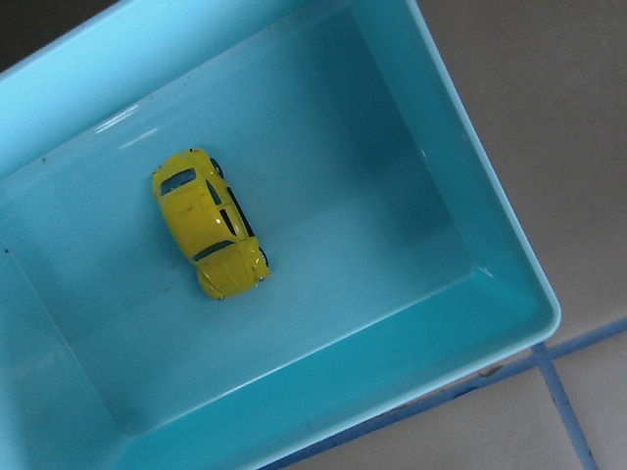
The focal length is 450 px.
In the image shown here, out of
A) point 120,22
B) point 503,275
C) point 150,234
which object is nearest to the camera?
point 120,22

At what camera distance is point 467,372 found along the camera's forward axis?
0.225 metres

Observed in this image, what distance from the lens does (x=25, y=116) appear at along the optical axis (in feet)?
0.858

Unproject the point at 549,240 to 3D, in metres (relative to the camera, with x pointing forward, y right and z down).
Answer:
(0.321, 0.166, 0.005)

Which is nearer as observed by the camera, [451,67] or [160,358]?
[451,67]

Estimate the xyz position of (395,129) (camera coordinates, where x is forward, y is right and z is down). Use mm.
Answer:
(311, 55, -71)

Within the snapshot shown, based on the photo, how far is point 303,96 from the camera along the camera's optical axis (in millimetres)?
312

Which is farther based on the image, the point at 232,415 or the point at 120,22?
the point at 232,415

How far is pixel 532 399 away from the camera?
1.106 feet

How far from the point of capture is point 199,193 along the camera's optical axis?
0.288m

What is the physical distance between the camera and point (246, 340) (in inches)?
13.19

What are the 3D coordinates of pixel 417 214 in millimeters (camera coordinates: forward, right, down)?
(318, 72, -13)

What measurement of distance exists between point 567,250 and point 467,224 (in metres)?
0.088

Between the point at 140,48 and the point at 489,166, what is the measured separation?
0.200 metres

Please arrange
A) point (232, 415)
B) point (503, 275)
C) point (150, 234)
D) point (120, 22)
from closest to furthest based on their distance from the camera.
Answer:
point (120, 22), point (503, 275), point (232, 415), point (150, 234)

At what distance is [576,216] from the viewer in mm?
318

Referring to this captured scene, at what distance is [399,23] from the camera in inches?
9.16

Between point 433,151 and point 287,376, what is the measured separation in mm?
182

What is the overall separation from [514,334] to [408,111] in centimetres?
15.0

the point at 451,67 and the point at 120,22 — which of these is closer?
the point at 120,22

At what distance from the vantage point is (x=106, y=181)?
0.325m

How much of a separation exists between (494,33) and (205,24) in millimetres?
189

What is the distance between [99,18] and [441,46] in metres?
0.211
